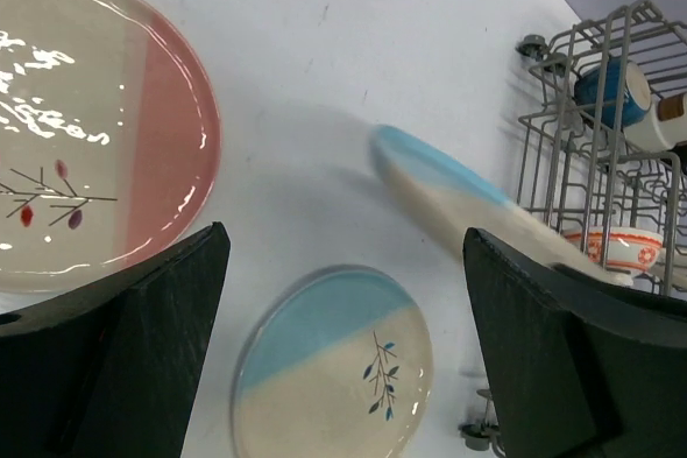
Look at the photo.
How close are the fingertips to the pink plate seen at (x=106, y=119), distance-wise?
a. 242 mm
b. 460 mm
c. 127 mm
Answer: a
